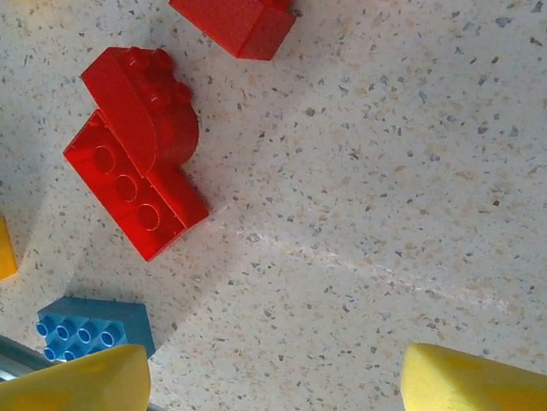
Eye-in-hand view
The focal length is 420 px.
[request] Could you check which is nearer to the camera, point (37, 183) or point (505, 356)?
[reply] point (505, 356)
[request] Could you check which is nearer to the camera, point (60, 350) or the red bricks at (137, 168)?
[reply] the red bricks at (137, 168)
[request] Could you check which is nearer to the camera, point (180, 74) or point (470, 111)?
[reply] point (470, 111)
[request] In three-dimensional space, how far apart are the red bricks at (137, 168) and point (505, 356)? In m, please.
[reply] 0.166 m
[request] Depth estimate for point (456, 265), please. In m, please.
[reply] 0.163 m
[request] Give me the range from the camera to point (401, 101). In m, please.
[reply] 0.154 m
[request] For the log: distance between point (180, 74) and point (470, 111)? In m, please.
[reply] 0.118 m
[request] how far away is point (456, 265) from point (60, 350)
In m, please.
[reply] 0.216 m
